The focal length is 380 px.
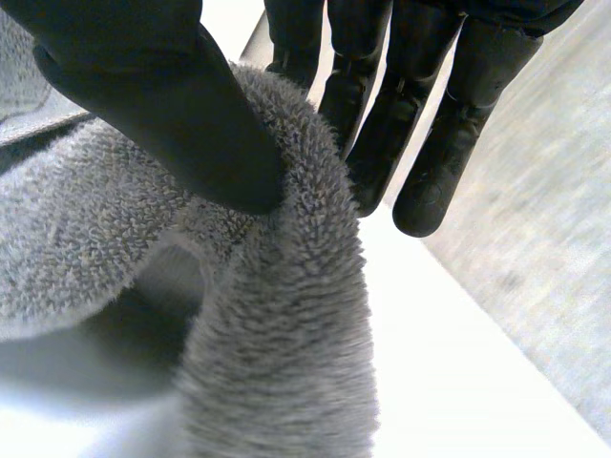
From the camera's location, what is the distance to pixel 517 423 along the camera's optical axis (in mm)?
441

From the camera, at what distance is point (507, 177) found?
597mm

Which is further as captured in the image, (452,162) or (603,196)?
(603,196)

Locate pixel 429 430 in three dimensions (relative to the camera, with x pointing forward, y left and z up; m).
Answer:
(0.353, -0.120, -0.194)

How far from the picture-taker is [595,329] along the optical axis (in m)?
0.537

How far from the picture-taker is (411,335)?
17.80 inches

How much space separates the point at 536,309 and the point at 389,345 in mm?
319

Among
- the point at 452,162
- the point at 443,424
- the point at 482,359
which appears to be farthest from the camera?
the point at 482,359

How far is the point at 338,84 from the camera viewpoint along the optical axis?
0.135 metres

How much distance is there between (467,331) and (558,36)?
45.3 centimetres

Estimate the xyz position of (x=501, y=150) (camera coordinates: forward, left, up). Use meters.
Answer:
(0.600, -0.320, 0.122)

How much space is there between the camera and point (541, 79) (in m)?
0.561

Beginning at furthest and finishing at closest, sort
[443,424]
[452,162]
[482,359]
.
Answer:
[482,359], [443,424], [452,162]

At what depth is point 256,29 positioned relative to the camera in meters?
0.899

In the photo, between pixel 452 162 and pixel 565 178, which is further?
pixel 565 178

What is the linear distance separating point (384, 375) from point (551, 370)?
368 millimetres

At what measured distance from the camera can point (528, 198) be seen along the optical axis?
581 millimetres

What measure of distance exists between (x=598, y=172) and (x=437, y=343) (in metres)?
0.339

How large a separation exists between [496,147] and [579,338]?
12.30 inches

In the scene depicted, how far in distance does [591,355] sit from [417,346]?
1.002 feet

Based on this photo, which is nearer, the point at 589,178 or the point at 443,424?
the point at 443,424

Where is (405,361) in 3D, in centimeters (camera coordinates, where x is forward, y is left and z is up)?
(40.7, -11.2, -14.7)

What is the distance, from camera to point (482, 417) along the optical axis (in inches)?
16.22
